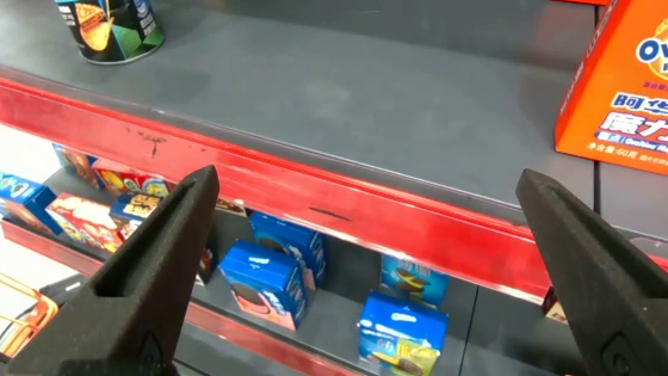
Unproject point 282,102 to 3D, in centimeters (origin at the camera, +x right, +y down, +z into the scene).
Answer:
(-3.4, -5.6, 25.7)

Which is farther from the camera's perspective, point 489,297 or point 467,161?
point 489,297

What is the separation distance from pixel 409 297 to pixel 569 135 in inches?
15.33

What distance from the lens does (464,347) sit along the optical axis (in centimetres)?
52.1

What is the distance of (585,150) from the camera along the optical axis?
0.653ft

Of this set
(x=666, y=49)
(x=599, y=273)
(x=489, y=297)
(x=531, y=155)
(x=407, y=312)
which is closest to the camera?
(x=599, y=273)

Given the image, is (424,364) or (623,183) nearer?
(623,183)

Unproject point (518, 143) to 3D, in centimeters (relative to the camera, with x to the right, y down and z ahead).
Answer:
(10.2, -2.4, 21.5)

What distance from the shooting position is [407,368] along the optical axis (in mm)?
473

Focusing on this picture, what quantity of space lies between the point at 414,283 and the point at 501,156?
13.54 inches

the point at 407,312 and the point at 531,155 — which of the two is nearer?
the point at 531,155

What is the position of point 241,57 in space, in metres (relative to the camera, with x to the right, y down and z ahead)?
(-0.070, -0.098, 0.297)

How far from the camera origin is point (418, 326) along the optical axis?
0.419m

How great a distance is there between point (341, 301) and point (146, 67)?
0.402 metres

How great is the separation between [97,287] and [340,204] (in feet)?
0.501

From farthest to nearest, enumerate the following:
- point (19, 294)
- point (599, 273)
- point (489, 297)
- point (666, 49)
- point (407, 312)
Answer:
point (19, 294), point (489, 297), point (407, 312), point (666, 49), point (599, 273)

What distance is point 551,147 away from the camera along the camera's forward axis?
21.1 centimetres

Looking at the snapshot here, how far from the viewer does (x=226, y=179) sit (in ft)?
0.811

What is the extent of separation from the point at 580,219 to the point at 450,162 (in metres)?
0.115

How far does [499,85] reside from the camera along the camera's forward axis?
0.821ft

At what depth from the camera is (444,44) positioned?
287 mm

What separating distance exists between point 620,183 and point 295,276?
37.3 centimetres

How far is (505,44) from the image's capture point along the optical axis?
0.921 ft
